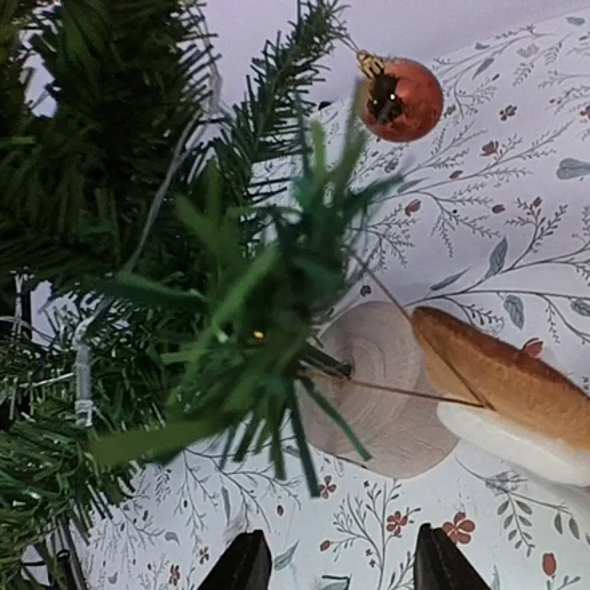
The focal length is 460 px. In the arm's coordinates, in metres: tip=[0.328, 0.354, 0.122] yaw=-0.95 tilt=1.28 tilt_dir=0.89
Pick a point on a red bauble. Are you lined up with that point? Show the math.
Red bauble: at (403, 99)
Spot straight below the gripper: (525, 578)
Gap right in the picture ≈ 0.045 m, ignoring height (the point only appears left of the landing spot because of the viewpoint)
Gap up in the picture ≈ 0.187 m
Picture right, in the arm's axes = (cos(yaw), sin(yaw)) = (cos(-0.95), sin(-0.95)) = (0.582, -0.813)
Picture up, in the arm's axes = (-sin(yaw), cos(yaw)) = (0.813, 0.582)
Move = gap right × picture right + gap up × picture up = 0.045 × (0.582, -0.813) + 0.187 × (0.813, 0.582) = (0.178, 0.072) m
New position = tip + move = (0.328, 0.354) + (0.178, 0.072) = (0.506, 0.426) m
Length of the move = √(0.178² + 0.072²) = 0.192 m
Lined up (within 0.02 m)? 0.192 ≥ 0.02, so no
